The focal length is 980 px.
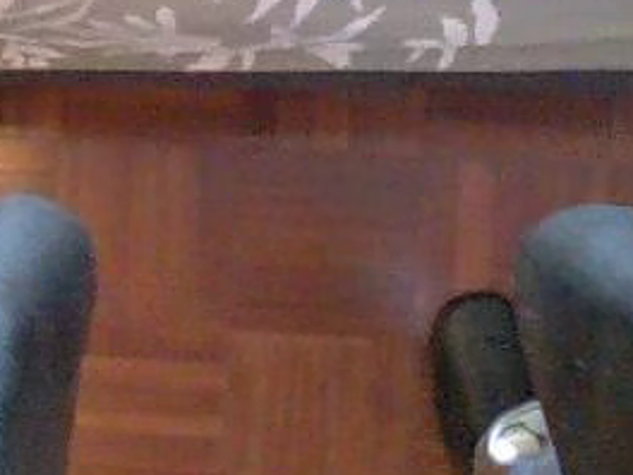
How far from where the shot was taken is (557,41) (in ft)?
1.367

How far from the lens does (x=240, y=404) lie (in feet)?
2.265

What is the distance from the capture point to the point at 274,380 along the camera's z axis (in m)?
0.690

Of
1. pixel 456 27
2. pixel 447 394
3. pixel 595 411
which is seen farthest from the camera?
pixel 447 394

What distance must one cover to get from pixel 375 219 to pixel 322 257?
0.148ft

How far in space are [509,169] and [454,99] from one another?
61 millimetres

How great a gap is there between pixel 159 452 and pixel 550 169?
33.7cm

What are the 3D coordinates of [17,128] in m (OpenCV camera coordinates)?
(-0.213, -0.078, 0.676)

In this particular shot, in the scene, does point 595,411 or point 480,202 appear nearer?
point 595,411

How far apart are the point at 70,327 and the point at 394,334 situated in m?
0.607

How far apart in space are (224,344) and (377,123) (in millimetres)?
188

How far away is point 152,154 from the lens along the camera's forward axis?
0.678m

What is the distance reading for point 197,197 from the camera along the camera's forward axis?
681 mm

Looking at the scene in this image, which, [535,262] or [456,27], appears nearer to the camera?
[535,262]

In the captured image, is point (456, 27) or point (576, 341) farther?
point (456, 27)

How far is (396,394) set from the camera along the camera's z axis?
69.1 cm

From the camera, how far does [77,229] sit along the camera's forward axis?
0.098 metres

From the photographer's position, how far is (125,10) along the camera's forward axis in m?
0.414

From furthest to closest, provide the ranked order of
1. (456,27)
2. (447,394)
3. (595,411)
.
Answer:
(447,394), (456,27), (595,411)

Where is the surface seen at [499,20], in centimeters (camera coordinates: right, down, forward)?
(7.4, -8.9, 40.4)

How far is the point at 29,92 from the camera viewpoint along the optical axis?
67.4 centimetres

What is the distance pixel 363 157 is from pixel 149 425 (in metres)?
0.242

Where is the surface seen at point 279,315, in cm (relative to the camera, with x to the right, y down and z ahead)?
(-2.8, 5.4, 68.7)
